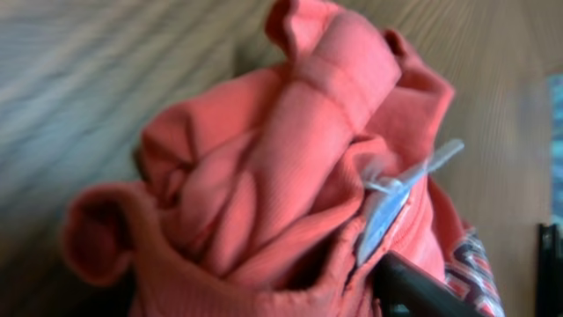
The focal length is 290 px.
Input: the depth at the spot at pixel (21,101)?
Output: The camera is 8.0 centimetres from the spot at pixel (21,101).
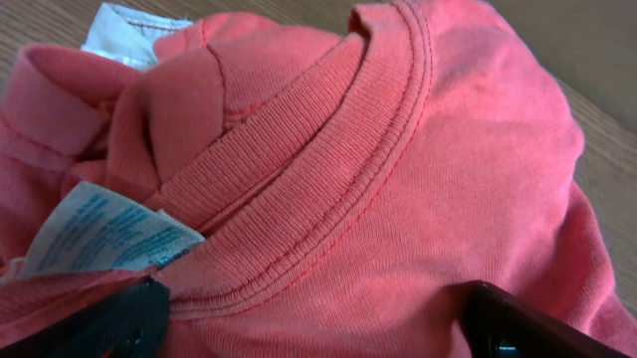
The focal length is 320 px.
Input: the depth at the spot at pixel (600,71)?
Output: The camera is 28.9 centimetres from the spot at pixel (600,71).
